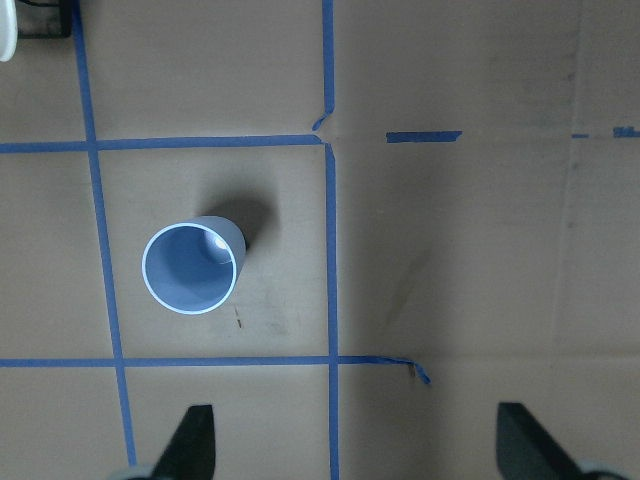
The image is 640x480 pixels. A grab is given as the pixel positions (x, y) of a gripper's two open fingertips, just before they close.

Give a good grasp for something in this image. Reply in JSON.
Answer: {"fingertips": [[160, 226], [231, 298]]}

